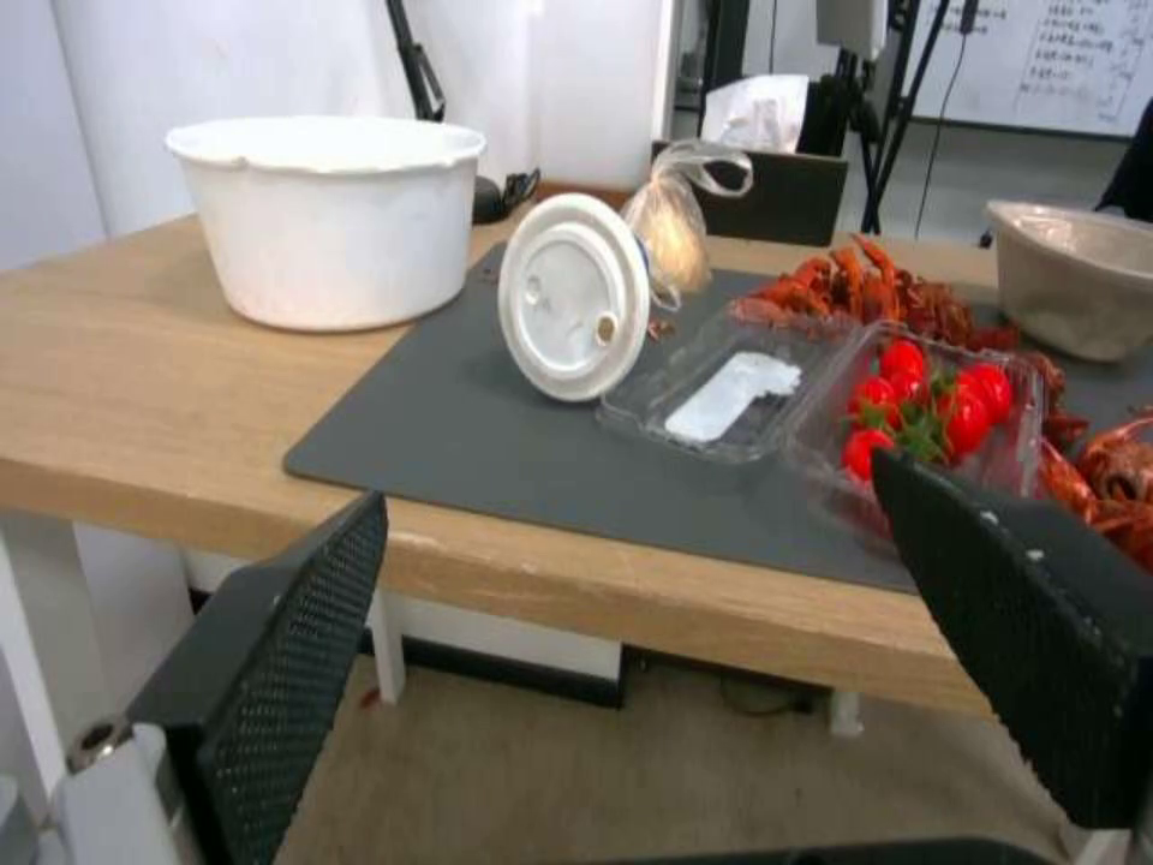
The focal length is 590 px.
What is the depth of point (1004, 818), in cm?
107.7
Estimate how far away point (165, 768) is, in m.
0.067
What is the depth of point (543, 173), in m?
0.814
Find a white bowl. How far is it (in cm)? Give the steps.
Pixel: (334, 218)
Opposite edges: (202, 223), (470, 223)
Size in pixels = 470 − 202 = 268 px
Real size ≈ 18.5 cm
Depth = focal length × real size / size in pixels = 590 × 18.5 / 268 = 40.7 cm
